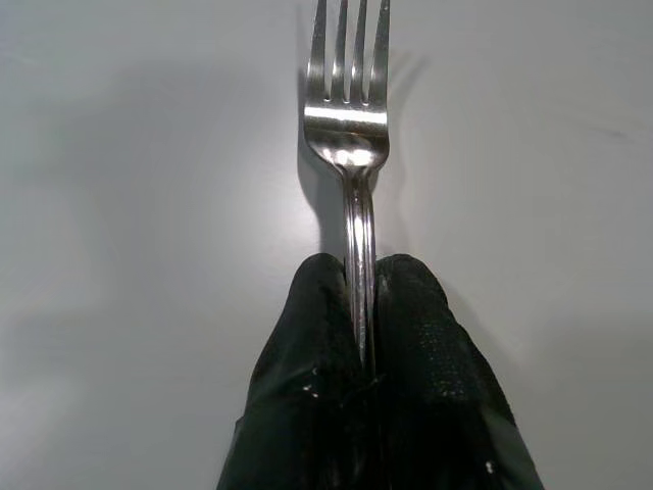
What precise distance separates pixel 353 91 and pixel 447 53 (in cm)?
3.7

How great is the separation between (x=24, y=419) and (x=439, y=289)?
0.096 meters

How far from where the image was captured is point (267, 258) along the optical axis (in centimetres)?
10.9

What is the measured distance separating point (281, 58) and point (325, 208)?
0.166 feet

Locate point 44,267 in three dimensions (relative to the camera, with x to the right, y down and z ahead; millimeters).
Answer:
(-72, 7, 104)

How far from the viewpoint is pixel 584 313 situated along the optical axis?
111 mm

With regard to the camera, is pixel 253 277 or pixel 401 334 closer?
pixel 401 334

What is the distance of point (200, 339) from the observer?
0.334 ft

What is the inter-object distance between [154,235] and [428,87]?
90mm

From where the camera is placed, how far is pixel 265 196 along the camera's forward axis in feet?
0.378

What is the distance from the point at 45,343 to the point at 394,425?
0.086 m

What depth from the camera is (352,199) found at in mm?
109

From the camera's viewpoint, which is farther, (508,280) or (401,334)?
(508,280)

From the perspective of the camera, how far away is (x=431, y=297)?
0.075 metres

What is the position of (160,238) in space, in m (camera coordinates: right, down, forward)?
(-0.044, -0.001, 0.109)

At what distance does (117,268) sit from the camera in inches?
4.18

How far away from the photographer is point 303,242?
0.367 ft

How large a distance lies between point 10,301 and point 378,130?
0.102m

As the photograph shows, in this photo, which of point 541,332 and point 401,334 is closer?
point 401,334

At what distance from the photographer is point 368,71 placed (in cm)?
12.3

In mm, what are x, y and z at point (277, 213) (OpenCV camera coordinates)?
(-14, -7, 114)
